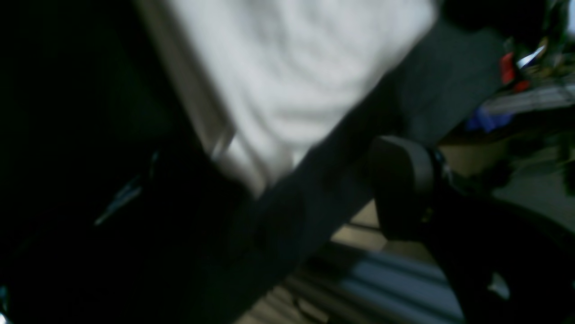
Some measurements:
Input: what depth is the spot at x=176, y=36 at
Report lengths in centimeters. Round it.
Output: 11
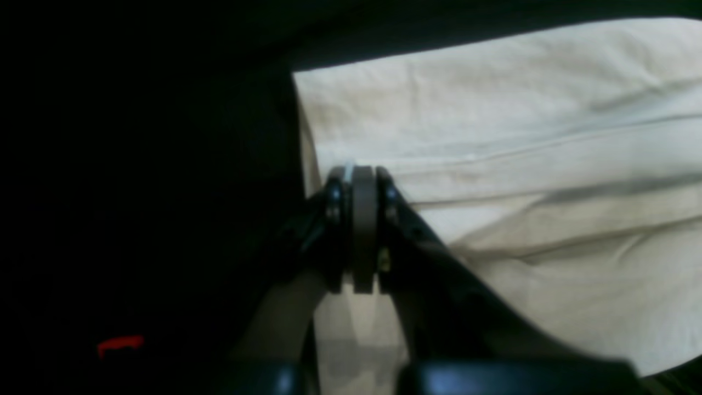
Input: what depth is the spot at x=643, y=181 at
Report lengths in centimeters. Round it.
Output: 17
